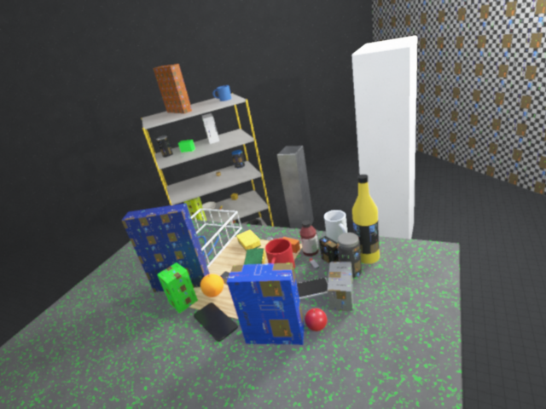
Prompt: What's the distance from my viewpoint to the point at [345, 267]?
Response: Depth: 40.7 inches.

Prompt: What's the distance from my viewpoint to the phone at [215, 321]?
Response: Depth: 40.0 inches.

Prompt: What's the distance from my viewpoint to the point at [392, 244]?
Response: Depth: 47.6 inches.

